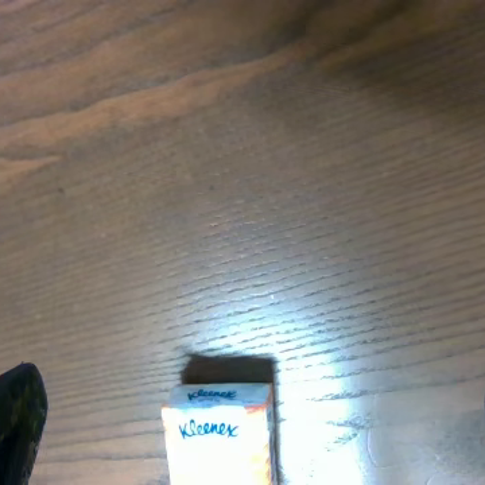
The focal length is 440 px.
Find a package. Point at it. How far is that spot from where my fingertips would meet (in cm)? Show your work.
Where the fingertips would meet: pixel (257, 401), depth ~ 9.5 cm
Package: pixel (216, 415), depth ~ 20.9 cm
Ahead = object depth - fingertip depth = 20.9 - 9.5 = 11.4 cm
Right of the fingertips ~ -2.0 cm
Down from the fingertips ~ 4.9 cm
Total distance = sqrt(ahead**2 + right**2 + down**2) = sqrt(11.4**2 + (-2.0)**2 + 4.9**2) = 12.6 cm
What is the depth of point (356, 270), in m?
0.212
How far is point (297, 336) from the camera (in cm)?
22.3
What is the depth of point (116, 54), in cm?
21.5
